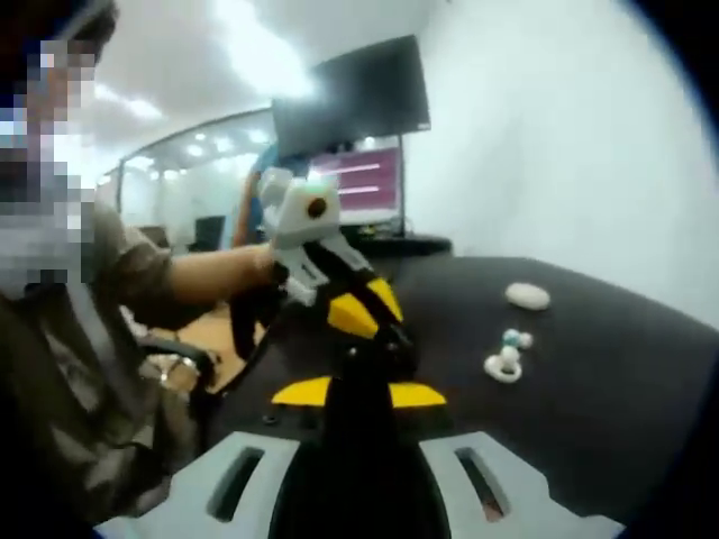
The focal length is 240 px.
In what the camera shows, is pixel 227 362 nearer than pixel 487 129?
No

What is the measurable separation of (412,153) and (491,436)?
2.207m

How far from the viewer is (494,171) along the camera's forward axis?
2.736ft

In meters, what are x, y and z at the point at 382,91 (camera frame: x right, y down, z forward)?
(0.069, -0.553, 0.582)

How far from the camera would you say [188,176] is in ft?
8.116

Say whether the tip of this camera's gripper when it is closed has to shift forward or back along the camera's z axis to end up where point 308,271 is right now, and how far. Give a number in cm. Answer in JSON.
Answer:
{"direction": "forward", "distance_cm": 9.6}

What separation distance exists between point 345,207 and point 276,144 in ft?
1.489

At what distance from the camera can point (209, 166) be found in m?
2.475

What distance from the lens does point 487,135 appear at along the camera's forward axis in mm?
825

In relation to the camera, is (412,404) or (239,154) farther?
(239,154)

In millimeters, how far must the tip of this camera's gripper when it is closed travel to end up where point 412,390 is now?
42

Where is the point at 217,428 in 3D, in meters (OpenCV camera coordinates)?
(-0.080, 0.088, 0.093)

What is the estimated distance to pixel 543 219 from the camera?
595 mm

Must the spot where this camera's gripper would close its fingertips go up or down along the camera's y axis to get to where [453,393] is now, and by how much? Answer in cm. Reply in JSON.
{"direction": "down", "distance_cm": 2.3}

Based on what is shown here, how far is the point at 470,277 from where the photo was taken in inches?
16.69

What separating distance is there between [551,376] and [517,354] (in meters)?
0.036

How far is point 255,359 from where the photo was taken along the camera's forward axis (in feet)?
0.561

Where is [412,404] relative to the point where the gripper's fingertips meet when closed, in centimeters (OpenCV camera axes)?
(0.8, -0.5, -5.1)

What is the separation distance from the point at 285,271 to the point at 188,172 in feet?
11.459

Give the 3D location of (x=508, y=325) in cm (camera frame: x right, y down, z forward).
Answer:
(15.8, 5.9, 21.4)

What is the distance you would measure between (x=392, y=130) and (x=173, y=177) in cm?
345.5

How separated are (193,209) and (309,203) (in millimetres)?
3306

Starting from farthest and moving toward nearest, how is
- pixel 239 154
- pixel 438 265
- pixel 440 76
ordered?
pixel 239 154 → pixel 440 76 → pixel 438 265

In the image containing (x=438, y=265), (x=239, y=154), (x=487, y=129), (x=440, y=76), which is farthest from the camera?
(x=239, y=154)

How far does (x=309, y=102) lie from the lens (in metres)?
0.733

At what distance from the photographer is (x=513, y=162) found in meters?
0.694

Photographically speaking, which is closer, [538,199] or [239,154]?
[538,199]
